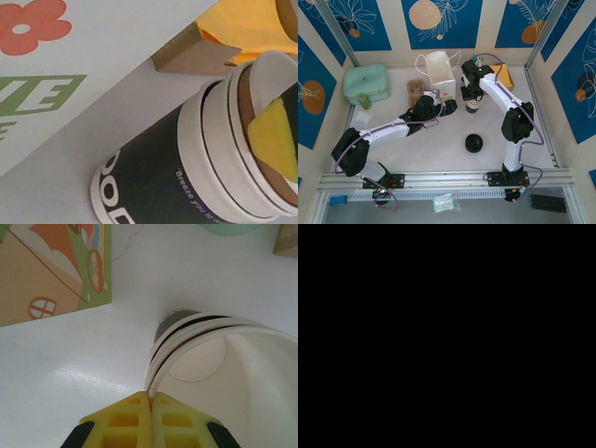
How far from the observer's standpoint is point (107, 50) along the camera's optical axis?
0.147m

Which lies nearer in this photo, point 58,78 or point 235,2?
point 58,78

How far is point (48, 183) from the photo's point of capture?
0.284m

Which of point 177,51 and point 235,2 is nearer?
point 177,51

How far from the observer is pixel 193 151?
0.213 metres

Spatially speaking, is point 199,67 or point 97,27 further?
point 199,67

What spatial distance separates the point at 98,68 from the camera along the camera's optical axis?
157 millimetres

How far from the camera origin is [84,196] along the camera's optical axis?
296mm

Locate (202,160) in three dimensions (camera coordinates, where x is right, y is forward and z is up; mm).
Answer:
(26, 209, -23)

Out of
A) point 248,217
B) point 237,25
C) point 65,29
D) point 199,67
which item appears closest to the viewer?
point 65,29

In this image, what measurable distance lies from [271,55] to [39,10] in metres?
0.138

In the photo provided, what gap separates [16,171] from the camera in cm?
27.4

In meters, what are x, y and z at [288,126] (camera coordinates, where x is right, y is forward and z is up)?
(0.053, 0.161, -0.006)

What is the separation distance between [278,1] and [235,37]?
0.476 feet

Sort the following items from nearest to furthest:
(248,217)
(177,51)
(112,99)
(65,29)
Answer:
(65,29)
(248,217)
(112,99)
(177,51)

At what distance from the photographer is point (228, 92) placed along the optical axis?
0.683ft

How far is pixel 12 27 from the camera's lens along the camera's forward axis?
115 mm

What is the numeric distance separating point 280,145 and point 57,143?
0.582 feet

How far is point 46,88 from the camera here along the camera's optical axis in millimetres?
155

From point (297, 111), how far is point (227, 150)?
49 millimetres

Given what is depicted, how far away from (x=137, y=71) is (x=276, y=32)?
0.208 metres

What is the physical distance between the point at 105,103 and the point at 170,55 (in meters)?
0.081

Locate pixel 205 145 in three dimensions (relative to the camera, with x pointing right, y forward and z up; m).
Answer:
(0.027, 0.209, -0.016)
